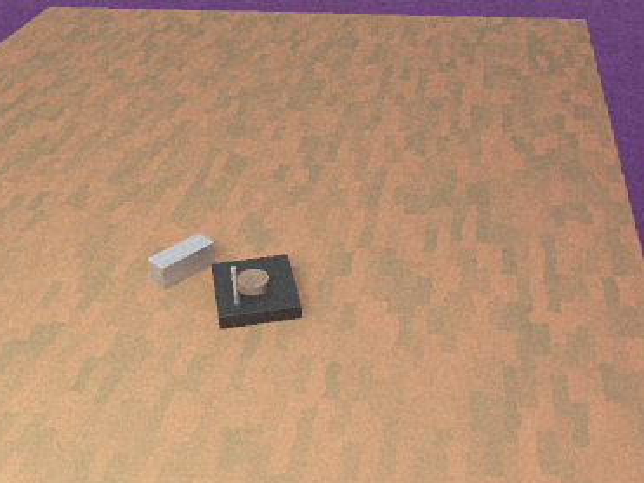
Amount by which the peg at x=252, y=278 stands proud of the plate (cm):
0.8 centimeters
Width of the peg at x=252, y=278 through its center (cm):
2.7 centimeters
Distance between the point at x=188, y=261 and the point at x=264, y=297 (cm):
8.5 centimeters
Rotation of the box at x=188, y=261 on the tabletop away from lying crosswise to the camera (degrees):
44 degrees
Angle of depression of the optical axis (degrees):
33 degrees
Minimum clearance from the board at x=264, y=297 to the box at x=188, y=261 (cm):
1.2 centimeters
